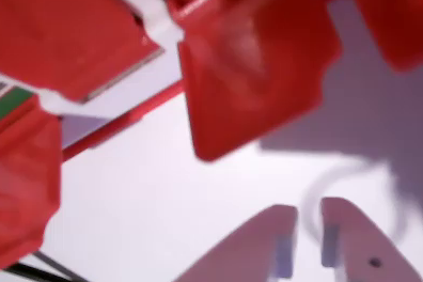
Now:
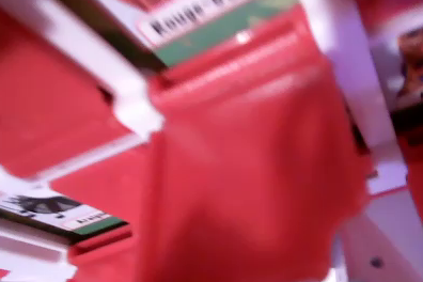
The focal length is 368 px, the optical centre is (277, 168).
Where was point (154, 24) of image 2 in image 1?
moved
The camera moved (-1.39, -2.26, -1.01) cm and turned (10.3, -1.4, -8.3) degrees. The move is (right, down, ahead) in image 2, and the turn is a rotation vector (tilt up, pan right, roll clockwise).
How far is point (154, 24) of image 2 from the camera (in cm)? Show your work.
Same point in image 1: it moved, so can't triangulate
Depth by eye ≈ 5.3 cm
